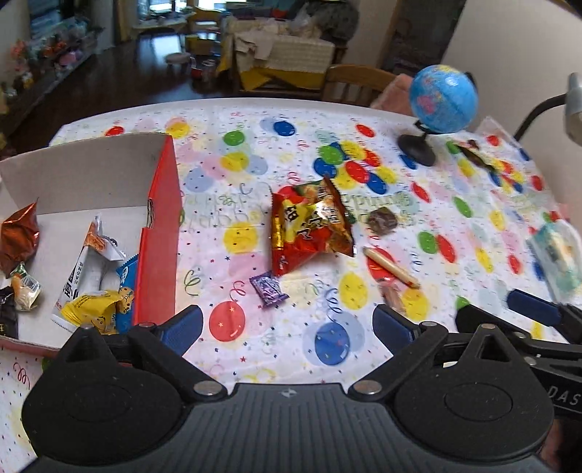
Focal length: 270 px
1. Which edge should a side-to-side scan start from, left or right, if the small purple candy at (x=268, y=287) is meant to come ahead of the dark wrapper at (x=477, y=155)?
Left.
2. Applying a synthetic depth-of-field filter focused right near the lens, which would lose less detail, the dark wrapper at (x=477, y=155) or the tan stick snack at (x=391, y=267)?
The tan stick snack.
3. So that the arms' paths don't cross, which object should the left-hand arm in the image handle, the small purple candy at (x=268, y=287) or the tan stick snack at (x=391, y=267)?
The small purple candy.
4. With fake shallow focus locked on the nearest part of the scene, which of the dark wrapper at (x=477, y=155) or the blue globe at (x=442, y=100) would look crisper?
The blue globe.
